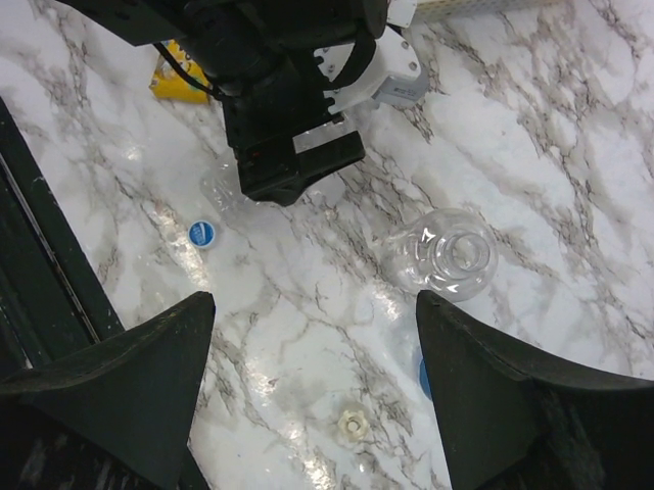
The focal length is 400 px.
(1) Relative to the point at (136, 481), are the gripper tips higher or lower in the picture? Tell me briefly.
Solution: The gripper tips are higher in the picture.
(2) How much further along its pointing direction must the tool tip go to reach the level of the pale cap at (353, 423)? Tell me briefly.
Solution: 0.045 meters forward.
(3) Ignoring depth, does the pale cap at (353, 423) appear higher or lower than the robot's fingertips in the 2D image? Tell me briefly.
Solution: The pale cap at (353, 423) is lower in the 2D image.
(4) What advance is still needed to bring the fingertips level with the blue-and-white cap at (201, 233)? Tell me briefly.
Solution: 0.192 meters.
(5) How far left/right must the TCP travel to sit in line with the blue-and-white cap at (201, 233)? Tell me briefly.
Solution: Around 0.122 meters to the left.
